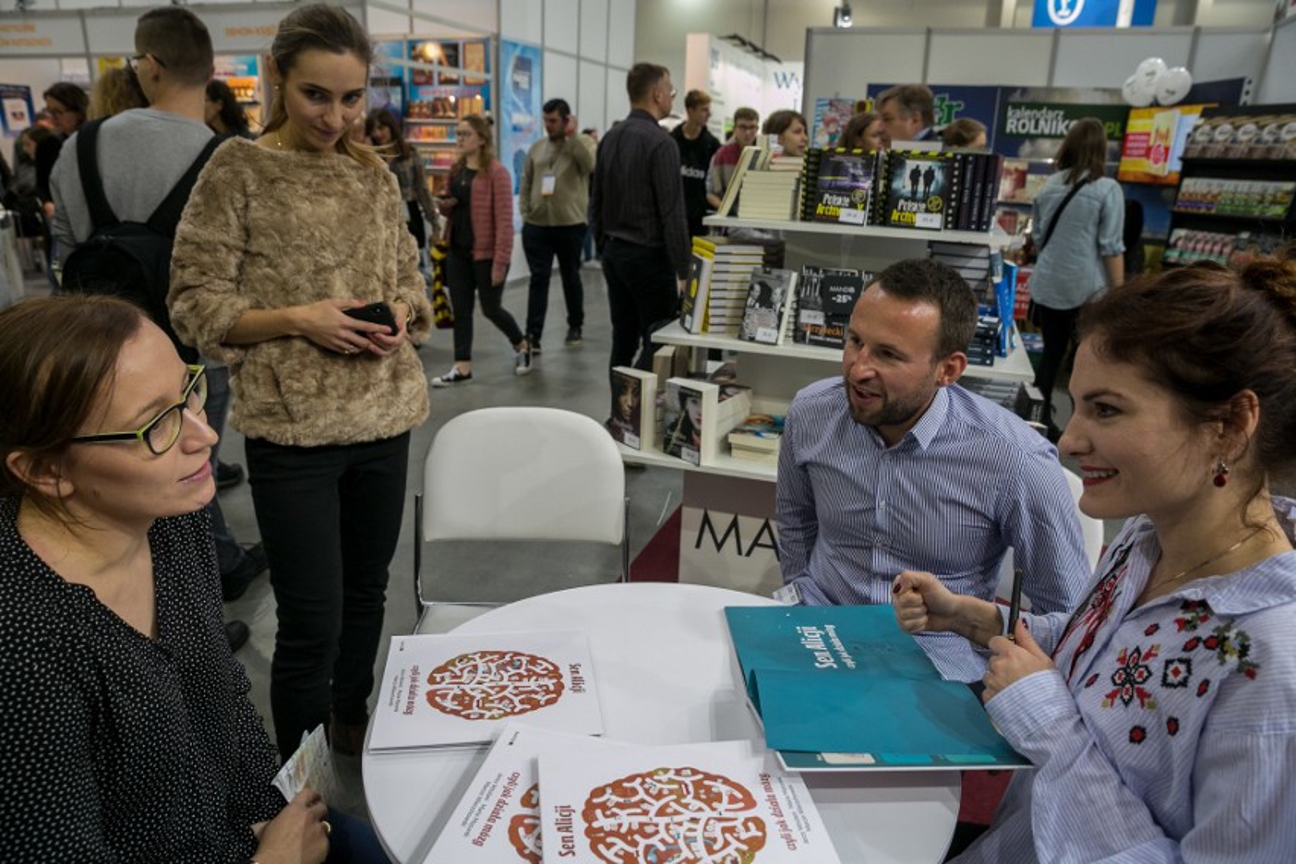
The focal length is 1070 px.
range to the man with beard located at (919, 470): 64.4 in
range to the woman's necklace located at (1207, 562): 41.5 in
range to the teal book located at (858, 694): 46.5 in
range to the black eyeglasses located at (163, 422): 41.1 in
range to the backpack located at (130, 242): 75.8 in
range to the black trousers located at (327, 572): 63.1 in
